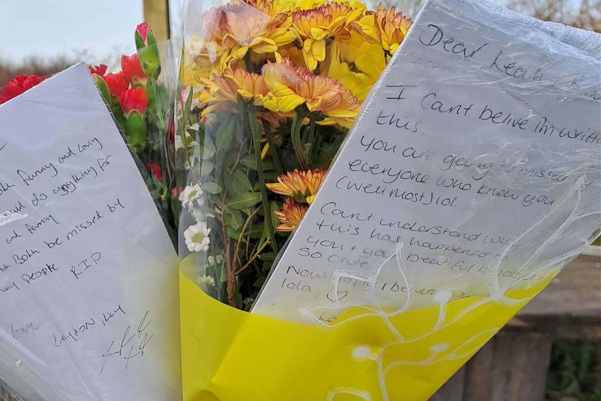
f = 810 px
the yellow chrysanthemum flower at (243, 32) distance from viewpoint: 517 mm.
